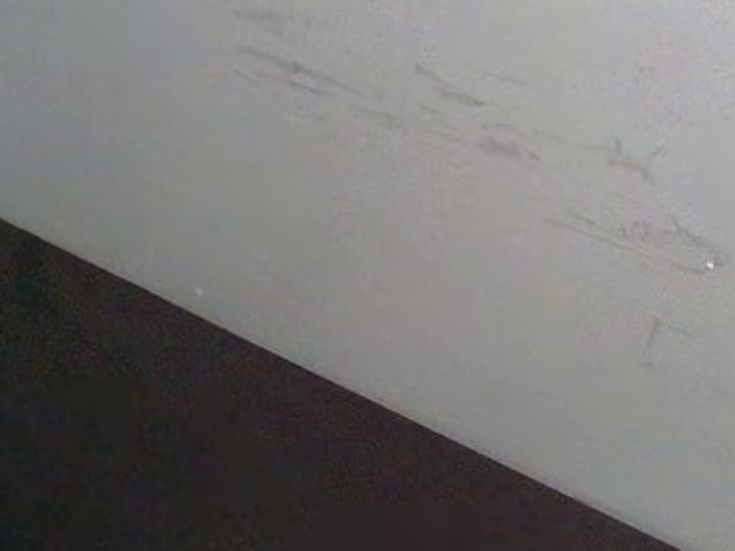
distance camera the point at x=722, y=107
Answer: 35.4 centimeters
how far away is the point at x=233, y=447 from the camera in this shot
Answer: 37.5 centimeters
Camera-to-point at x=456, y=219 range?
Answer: 41.7 centimeters
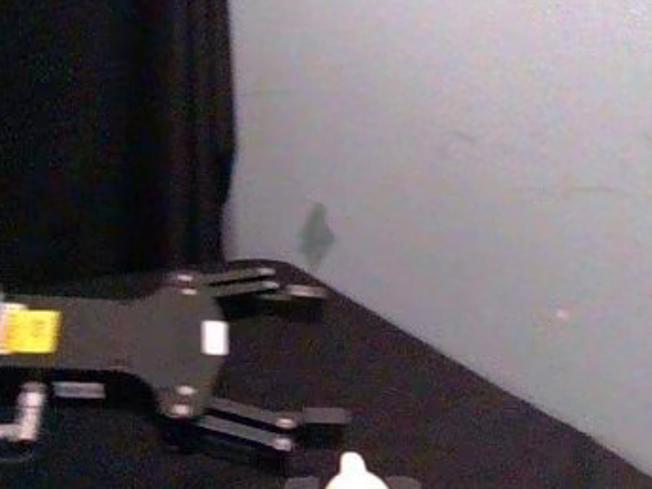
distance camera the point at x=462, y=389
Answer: 56.5 centimeters
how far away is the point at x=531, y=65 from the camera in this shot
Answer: 51.9 centimeters
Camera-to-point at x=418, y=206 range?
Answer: 64.5 centimeters
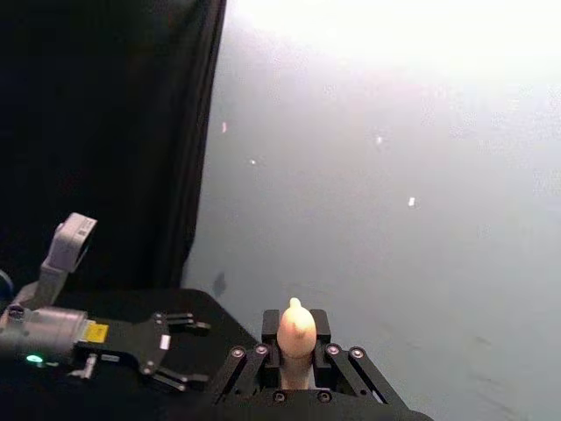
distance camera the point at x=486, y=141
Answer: 41.2 centimeters
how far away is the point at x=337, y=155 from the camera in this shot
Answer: 60.4 centimeters
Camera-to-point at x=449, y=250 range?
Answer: 43.5 centimeters
